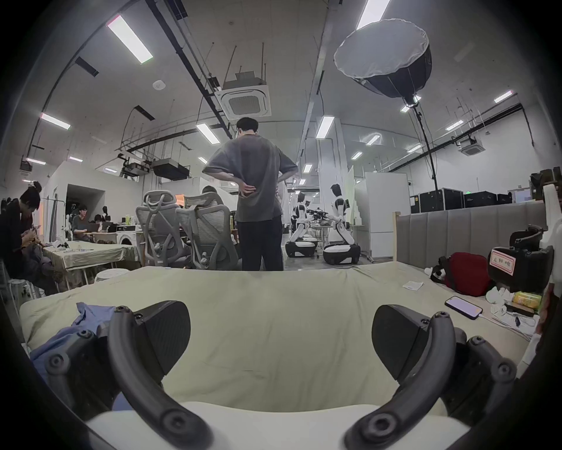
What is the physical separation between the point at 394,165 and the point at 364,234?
5591mm

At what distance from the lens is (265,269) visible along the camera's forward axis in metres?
1.203

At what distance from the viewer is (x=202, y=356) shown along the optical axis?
279mm

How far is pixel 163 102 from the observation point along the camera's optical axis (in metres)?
3.650

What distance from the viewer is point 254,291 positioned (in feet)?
2.354

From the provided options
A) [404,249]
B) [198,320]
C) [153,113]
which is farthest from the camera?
[153,113]

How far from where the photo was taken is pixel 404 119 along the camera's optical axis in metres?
4.685

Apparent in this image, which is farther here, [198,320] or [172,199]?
[172,199]

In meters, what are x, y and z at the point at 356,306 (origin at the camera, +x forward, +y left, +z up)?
(0.527, -0.277, -0.295)

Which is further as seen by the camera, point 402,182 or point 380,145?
point 380,145

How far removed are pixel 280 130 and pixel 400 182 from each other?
4997 mm

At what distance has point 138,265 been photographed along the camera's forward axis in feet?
5.277

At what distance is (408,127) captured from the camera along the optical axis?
5053 mm

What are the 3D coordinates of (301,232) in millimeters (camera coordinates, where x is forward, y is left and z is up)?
(3993, -470, -173)

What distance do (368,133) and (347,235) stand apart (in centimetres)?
564.8

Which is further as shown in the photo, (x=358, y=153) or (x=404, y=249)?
(x=358, y=153)

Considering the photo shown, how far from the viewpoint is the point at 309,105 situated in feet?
12.850

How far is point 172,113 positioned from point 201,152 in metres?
2.202

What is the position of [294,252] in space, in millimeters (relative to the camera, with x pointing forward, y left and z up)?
(3814, -289, -633)

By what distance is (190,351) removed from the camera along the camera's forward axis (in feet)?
0.943

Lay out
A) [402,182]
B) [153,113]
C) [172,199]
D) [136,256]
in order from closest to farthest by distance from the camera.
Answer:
[172,199], [136,256], [402,182], [153,113]

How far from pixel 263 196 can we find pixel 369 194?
2.626m

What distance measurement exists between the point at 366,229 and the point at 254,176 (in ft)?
9.348
